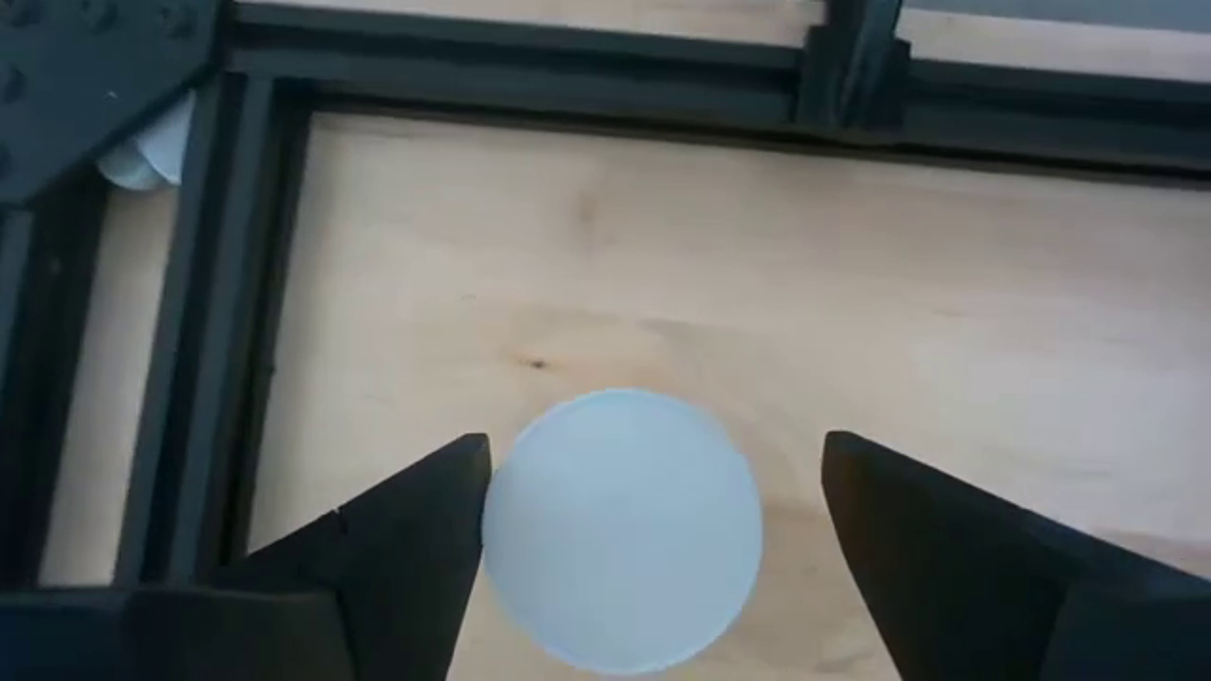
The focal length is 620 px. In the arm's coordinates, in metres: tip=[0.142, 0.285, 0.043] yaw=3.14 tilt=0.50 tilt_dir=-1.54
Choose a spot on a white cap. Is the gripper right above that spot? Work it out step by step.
White cap: pixel (621, 534)
Going straight down, the gripper lands at: (666, 453)
Gap right in the picture ≈ -0.008 m
Gap up in the picture ≈ -0.012 m
Picture right, in the arm's axes = (cos(yaw), sin(yaw)) = (cos(3.14), sin(3.14)) = (-1.000, 0.002)
Picture up, in the arm's axes = (-sin(yaw), cos(yaw)) = (-0.002, -1.000)
Move = gap right × picture right + gap up × picture up = -0.008 × (-1.000, 0.002) + (-0.012) × (-0.002, -1.000) = (0.008, 0.012) m
Goal = tip + move = (0.142, 0.285) + (0.008, 0.012) = (0.150, 0.297) m
Length of the move = √(0.008² + 0.012²) = 0.014 m
Lined up (within 0.02 m)? 0.014 < 0.02, so yes
